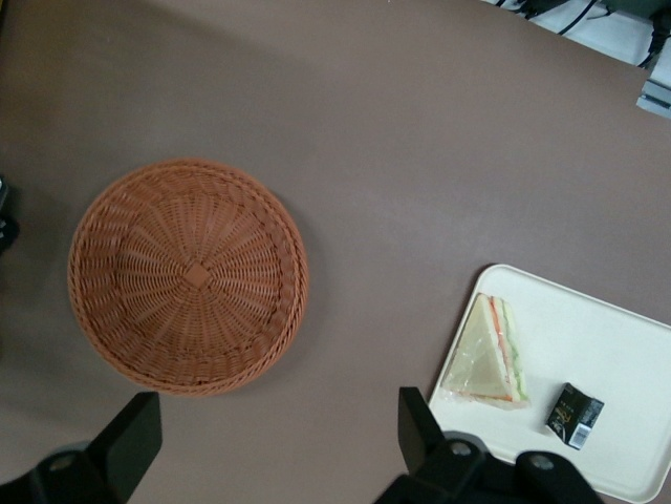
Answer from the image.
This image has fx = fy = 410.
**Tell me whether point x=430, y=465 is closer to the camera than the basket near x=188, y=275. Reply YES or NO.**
YES

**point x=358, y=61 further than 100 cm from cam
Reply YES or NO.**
NO

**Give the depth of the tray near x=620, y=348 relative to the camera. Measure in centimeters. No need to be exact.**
59 cm

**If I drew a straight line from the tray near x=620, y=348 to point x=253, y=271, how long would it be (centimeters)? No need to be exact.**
54 cm

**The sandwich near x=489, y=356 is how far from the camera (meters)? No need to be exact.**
0.58 m

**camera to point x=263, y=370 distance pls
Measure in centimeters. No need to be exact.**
51 cm

